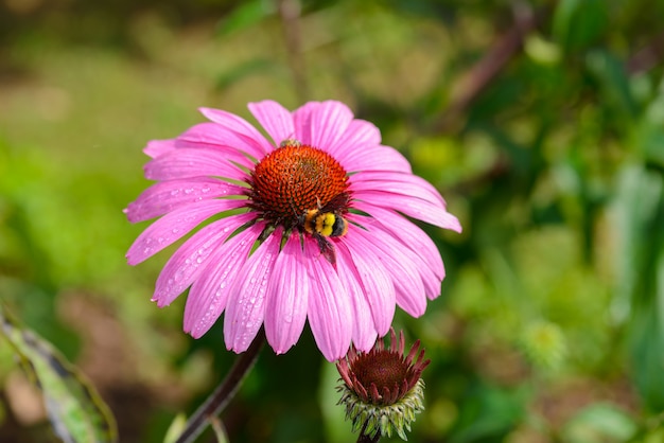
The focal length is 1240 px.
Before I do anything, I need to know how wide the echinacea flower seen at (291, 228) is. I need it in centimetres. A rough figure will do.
The echinacea flower seen at (291, 228): about 10 centimetres.

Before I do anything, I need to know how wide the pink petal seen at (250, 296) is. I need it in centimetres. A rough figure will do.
The pink petal seen at (250, 296): about 1 centimetre.

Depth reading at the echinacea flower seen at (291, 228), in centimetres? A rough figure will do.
Around 40 centimetres.

